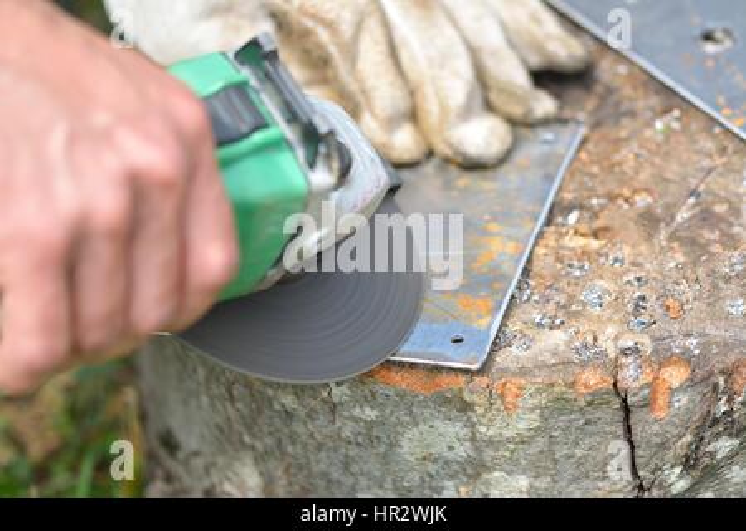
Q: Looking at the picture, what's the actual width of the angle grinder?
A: 140 mm
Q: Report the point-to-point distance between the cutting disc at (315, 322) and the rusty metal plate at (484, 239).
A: 107 mm
